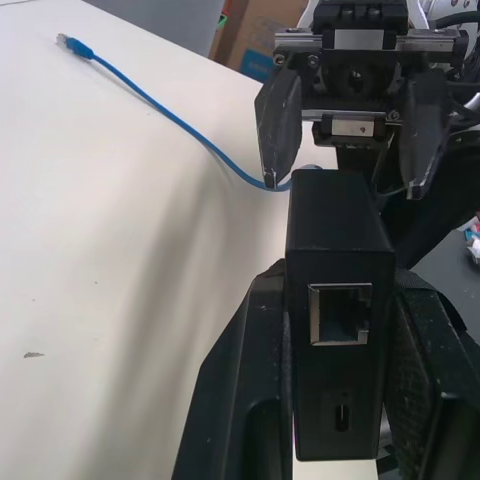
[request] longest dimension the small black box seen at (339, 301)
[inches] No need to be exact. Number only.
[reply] 3
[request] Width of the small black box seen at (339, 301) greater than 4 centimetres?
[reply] No.
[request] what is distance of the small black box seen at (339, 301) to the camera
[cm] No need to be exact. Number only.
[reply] 7
